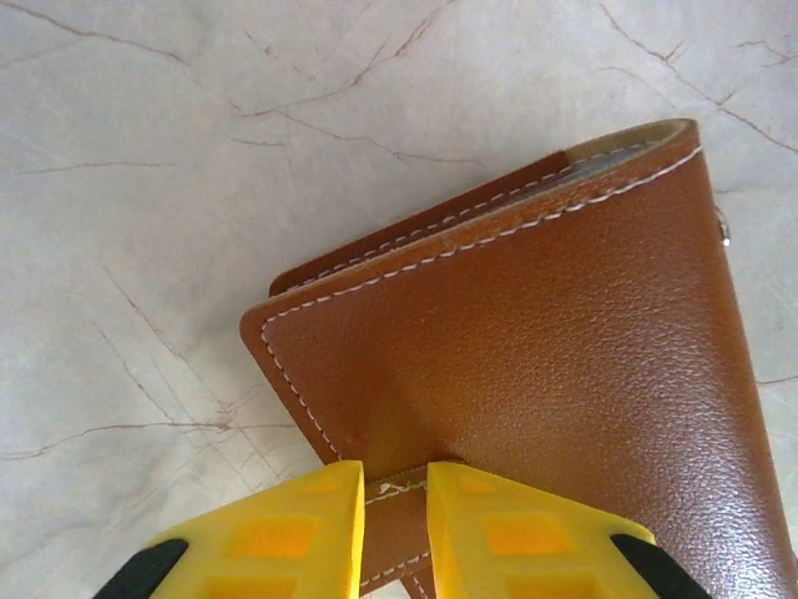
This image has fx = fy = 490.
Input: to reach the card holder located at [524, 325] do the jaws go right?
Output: yep
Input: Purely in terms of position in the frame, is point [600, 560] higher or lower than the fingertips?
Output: lower
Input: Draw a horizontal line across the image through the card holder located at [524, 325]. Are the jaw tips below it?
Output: yep
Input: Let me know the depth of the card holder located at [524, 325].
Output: 74 millimeters
